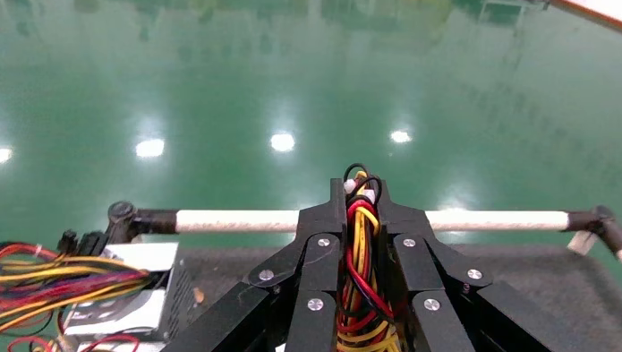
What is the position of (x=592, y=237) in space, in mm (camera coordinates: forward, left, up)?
(542, -413, -90)

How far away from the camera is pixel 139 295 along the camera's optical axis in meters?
0.316

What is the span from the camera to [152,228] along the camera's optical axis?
46.5cm

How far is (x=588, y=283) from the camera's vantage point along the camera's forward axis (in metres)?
0.518

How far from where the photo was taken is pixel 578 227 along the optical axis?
0.522 meters

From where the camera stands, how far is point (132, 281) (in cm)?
30.6

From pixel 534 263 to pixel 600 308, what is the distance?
94 millimetres

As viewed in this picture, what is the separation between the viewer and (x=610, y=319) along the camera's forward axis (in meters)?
0.473

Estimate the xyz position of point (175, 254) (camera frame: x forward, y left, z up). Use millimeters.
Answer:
(337, 115, -68)

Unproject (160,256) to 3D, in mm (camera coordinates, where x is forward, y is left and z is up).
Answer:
(335, 127, -68)

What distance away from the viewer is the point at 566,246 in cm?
57.4

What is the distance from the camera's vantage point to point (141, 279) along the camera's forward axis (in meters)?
0.309

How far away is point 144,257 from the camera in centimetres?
33.4
